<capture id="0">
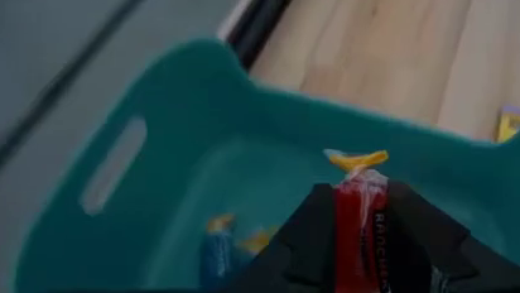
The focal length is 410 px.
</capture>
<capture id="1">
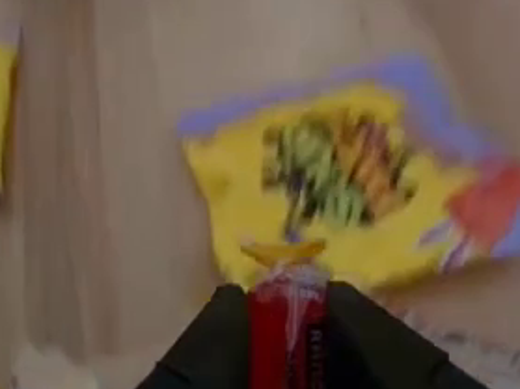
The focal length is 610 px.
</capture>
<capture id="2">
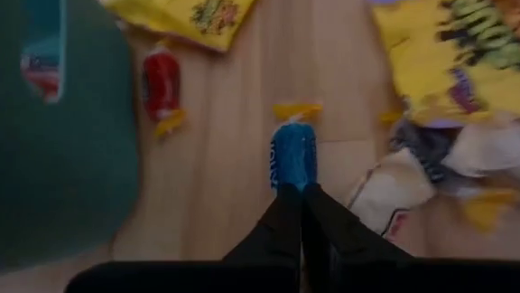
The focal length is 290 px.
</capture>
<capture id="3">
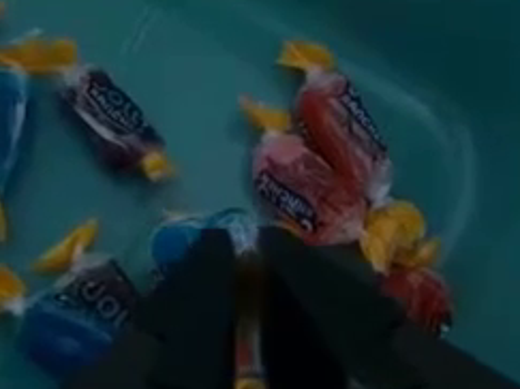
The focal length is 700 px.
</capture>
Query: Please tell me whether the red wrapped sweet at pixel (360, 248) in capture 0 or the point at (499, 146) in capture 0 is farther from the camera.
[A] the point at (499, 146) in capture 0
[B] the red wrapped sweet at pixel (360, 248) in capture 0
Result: [A] the point at (499, 146) in capture 0
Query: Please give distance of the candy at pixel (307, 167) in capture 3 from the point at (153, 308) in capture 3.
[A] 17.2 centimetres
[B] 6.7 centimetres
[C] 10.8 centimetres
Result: [C] 10.8 centimetres
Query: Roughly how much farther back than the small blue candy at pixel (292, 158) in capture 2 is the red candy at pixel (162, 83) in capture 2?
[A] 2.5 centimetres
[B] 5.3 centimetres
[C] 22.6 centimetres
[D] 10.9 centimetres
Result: [A] 2.5 centimetres
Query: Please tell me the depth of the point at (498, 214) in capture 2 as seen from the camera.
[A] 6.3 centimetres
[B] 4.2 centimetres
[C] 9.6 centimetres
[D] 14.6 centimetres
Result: [C] 9.6 centimetres
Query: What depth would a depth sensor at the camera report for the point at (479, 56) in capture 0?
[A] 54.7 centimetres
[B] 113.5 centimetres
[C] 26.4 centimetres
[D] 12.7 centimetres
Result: [C] 26.4 centimetres
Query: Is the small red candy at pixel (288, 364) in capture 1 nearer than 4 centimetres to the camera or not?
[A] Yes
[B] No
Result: [B] No
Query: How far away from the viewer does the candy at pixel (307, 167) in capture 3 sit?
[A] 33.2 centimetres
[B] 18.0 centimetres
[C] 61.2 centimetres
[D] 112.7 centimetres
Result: [B] 18.0 centimetres
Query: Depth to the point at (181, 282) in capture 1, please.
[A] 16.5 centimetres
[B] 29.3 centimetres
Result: [A] 16.5 centimetres
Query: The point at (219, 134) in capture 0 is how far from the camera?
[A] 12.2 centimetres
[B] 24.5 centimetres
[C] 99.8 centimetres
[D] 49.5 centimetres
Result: [B] 24.5 centimetres
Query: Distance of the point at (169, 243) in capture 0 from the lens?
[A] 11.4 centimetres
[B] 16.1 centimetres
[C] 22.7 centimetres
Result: [C] 22.7 centimetres
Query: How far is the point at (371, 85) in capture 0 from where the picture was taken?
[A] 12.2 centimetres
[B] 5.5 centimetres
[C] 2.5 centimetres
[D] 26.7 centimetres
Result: [D] 26.7 centimetres
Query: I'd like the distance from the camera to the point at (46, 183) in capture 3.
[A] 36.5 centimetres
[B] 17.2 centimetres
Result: [B] 17.2 centimetres
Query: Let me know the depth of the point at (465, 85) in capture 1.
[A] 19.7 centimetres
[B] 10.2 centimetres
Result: [A] 19.7 centimetres
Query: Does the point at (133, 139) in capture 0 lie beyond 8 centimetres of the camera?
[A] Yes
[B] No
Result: [A] Yes
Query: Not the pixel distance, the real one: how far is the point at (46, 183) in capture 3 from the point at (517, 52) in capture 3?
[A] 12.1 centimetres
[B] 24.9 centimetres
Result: [A] 12.1 centimetres
